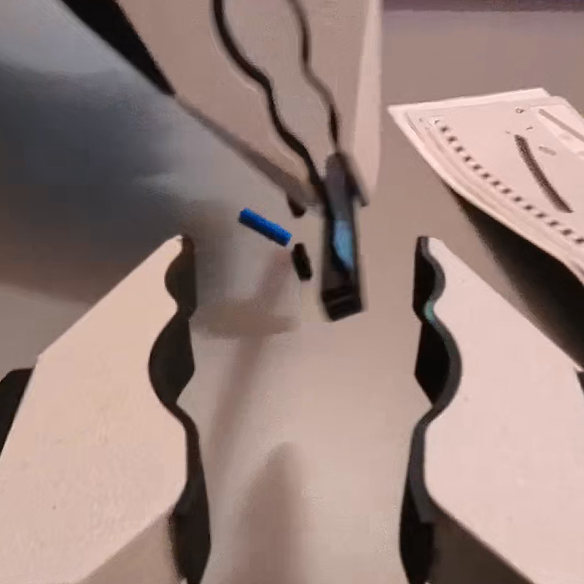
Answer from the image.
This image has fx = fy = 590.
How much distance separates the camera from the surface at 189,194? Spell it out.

Twenty-six centimetres.

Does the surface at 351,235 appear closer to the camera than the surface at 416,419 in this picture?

Yep.

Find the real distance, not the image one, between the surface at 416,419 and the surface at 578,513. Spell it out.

Fifteen centimetres.

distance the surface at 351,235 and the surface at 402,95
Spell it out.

Twenty centimetres.

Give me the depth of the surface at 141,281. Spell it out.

Eleven centimetres.

